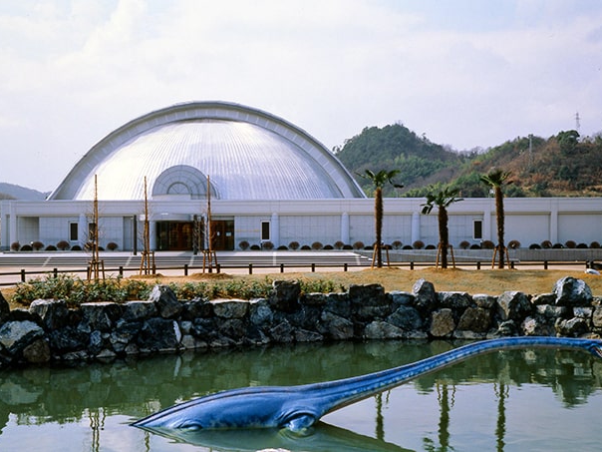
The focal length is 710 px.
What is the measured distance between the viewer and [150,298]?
61.3 ft

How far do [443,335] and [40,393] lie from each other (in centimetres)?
1073

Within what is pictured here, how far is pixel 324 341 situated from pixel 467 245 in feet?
97.4

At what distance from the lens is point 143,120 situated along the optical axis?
57561mm

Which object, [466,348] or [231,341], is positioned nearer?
[466,348]

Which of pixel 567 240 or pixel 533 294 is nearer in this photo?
pixel 533 294

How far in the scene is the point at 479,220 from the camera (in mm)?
48301

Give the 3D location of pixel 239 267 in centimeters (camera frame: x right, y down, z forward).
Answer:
(-252, 172, 2924)

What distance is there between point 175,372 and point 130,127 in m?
44.2

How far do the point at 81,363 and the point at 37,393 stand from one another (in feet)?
8.87

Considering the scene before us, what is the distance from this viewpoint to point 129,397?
1380cm

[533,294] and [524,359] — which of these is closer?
[524,359]

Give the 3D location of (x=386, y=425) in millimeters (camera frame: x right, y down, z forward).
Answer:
(1381, 3229, 11466)

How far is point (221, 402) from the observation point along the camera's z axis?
11003 millimetres

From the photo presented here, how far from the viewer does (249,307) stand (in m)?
19.2

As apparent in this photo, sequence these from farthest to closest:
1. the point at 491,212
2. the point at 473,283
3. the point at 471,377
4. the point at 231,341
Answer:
the point at 491,212 > the point at 473,283 > the point at 231,341 > the point at 471,377

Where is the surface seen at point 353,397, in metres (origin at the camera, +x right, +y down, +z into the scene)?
(0.79, 2.60, 10.74)

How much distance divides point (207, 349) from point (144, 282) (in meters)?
3.21

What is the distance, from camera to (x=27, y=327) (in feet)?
55.6

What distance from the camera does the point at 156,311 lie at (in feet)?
59.9

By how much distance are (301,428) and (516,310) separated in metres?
11.0

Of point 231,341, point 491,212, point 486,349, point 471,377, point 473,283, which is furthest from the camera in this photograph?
point 491,212

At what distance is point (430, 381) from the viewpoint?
14605mm
